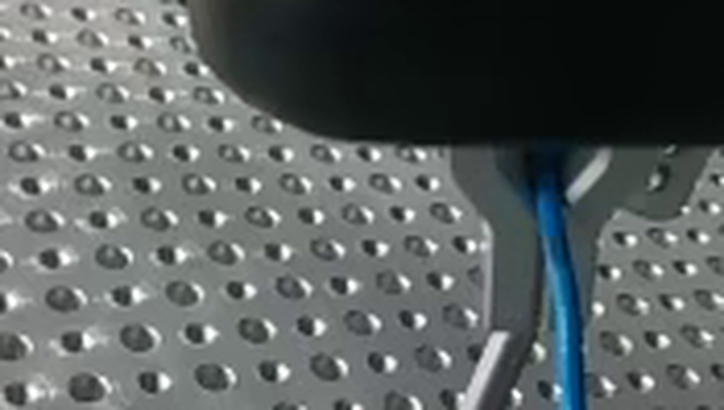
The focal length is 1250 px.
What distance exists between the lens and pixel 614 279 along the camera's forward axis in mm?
362

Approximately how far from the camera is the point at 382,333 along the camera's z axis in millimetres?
316

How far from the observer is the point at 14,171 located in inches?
13.00

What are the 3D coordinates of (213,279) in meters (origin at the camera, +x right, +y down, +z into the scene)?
(-0.037, 0.019, 0.316)

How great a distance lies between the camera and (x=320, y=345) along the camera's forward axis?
307 mm

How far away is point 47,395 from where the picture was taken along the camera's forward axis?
10.75 inches

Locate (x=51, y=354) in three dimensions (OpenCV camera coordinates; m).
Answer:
(-0.068, 0.033, 0.283)

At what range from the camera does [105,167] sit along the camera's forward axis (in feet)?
1.119

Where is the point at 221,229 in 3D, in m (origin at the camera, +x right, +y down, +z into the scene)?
(-0.037, 0.007, 0.332)

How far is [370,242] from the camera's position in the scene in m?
0.345

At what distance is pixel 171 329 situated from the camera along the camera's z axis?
298 millimetres

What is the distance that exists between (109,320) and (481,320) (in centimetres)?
9.6

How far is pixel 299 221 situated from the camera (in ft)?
1.129
